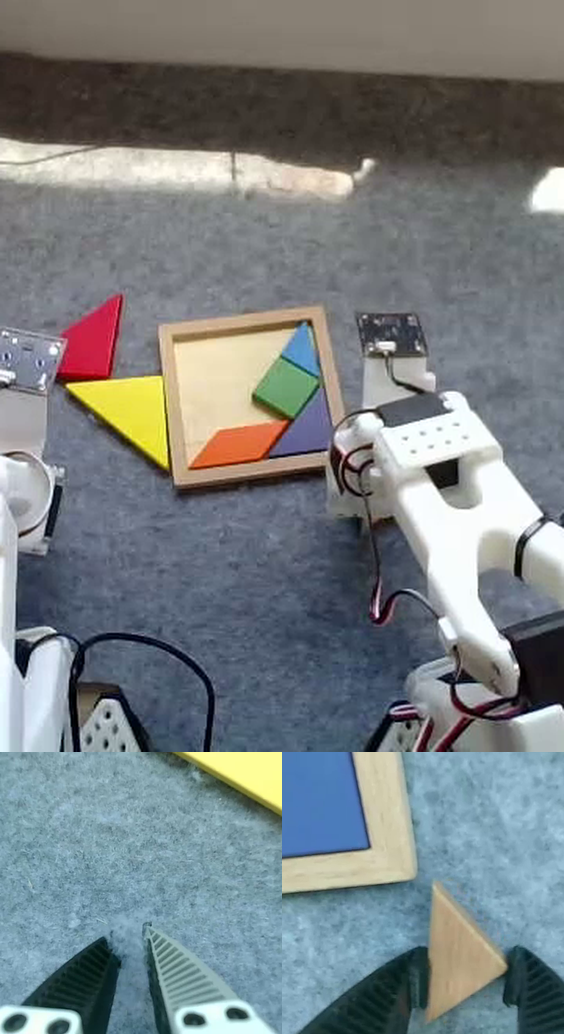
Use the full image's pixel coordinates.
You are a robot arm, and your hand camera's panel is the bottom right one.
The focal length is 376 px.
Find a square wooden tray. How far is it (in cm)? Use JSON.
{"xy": [389, 813], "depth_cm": 10.7}
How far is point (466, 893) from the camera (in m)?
0.123
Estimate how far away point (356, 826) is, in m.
0.109
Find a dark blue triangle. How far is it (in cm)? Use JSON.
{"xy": [293, 795], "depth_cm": 10.7}
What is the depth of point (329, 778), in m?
0.105
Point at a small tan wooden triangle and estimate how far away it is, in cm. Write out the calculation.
Location: (460, 958)
Opposite edges: (428, 951), (502, 954)
Size in the image = sqrt((502 - 428)**2 + (954 - 951)**2) = 74 px
Real size ~ 2.4 cm
Depth = focal length * real size / size in the image = 376 * 2.4 / 74 = 12.2 cm
